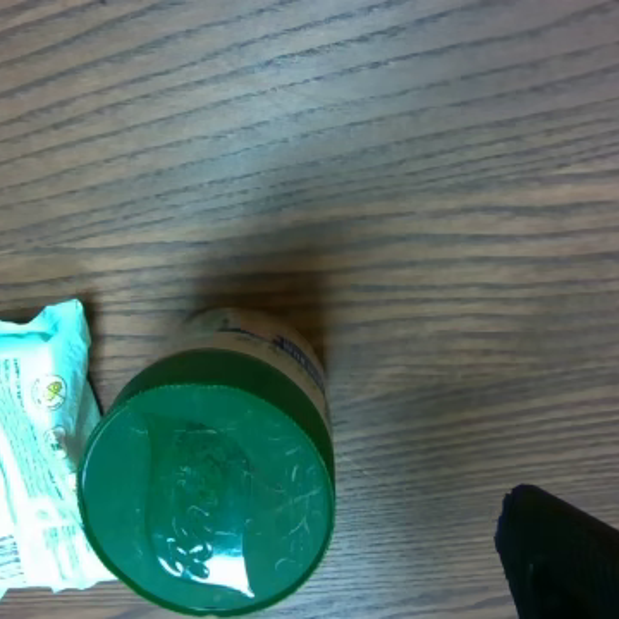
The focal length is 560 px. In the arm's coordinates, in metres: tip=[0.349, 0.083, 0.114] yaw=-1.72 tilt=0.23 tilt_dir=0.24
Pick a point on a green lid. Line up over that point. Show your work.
Green lid: pixel (208, 499)
Going straight down, the gripper lands at: (249, 424)
Gap right in the image ≈ -0.009 m
Gap up in the image ≈ -0.019 m
Image right, in the arm's axes = (cos(yaw), sin(yaw)) = (cos(-1.72), sin(-1.72)) = (-0.149, -0.989)
Image up, in the arm's axes = (-sin(yaw), cos(yaw)) = (0.989, -0.149)
Move = gap right × image right + gap up × image up = -0.009 × (-0.149, -0.989) + (-0.019) × (0.989, -0.149) = (-0.017, 0.012) m
New position = tip + move = (0.349, 0.083) + (-0.017, 0.012) = (0.332, 0.095) m
Length of the move = √((-0.017)² + 0.012²) = 0.021 m
Already lined up (within 0.02 m)? 0.021 ≥ 0.02, so no
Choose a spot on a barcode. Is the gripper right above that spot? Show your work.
Barcode: pixel (2, 547)
Going straight down, the gripper lands at: (249, 424)
Gap right in the image ≈ -0.105 m
Gap up in the image ≈ -0.091 m
Image right, in the arm's axes = (cos(yaw), sin(yaw)) = (cos(-1.72), sin(-1.72)) = (-0.149, -0.989)
Image up, in the arm's axes = (-sin(yaw), cos(yaw)) = (0.989, -0.149)
Move = gap right × image right + gap up × image up = -0.105 × (-0.149, -0.989) + (-0.091) × (0.989, -0.149) = (-0.074, 0.117) m
New position = tip + move = (0.349, 0.083) + (-0.074, 0.117) = (0.275, 0.200) m
Length of the move = √((-0.074)² + 0.117²) = 0.138 m
Lined up (within 0.02 m)? 0.138 ≥ 0.02, so no
